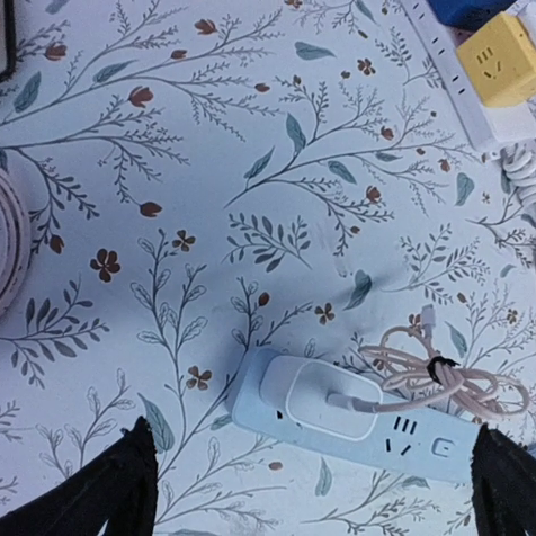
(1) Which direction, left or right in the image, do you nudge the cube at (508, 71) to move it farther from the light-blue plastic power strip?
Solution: Right
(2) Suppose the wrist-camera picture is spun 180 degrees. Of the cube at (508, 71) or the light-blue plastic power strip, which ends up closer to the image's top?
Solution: The light-blue plastic power strip
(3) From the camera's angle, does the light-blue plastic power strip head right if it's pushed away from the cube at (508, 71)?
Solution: No
